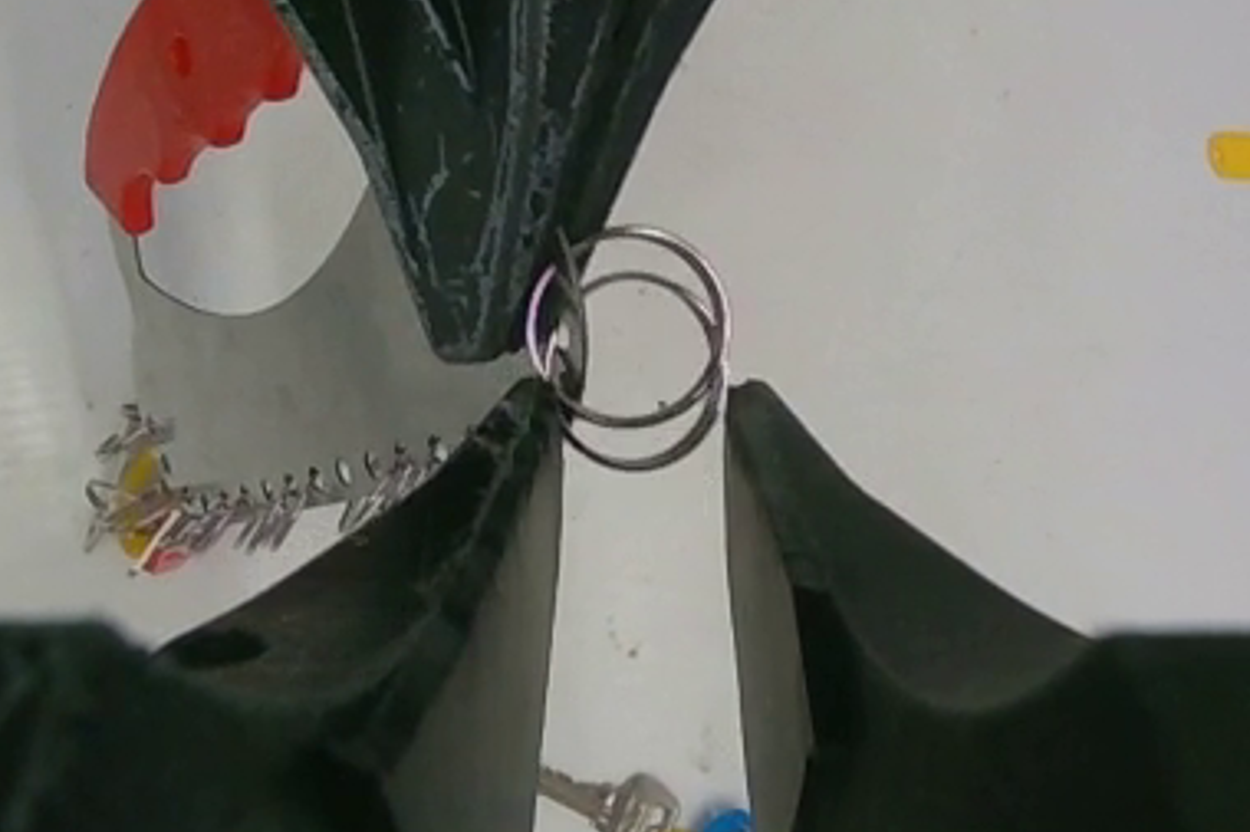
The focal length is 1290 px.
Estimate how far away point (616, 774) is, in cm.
36.0
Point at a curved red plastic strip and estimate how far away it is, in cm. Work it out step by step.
Position in the image: (202, 54)
Endpoints: (127, 30), (232, 143)
Size in pixels = √((232 - 127)² + (143 - 30)²) = 154 px
Actual size ≈ 2.5 cm
Depth = focal length × actual size / size in pixels = 1290 × 2.5 / 154 = 20.9 cm
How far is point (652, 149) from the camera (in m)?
0.404
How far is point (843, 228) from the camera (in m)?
0.443
